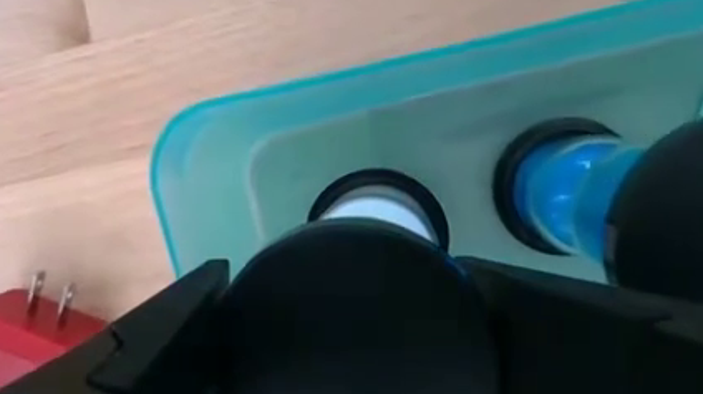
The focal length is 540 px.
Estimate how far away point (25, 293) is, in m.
0.219
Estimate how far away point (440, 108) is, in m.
0.190
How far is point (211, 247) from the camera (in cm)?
20.8
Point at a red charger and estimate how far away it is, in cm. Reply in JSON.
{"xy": [17, 346], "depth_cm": 19.3}
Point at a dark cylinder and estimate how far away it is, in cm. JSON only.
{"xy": [358, 330], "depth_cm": 8.4}
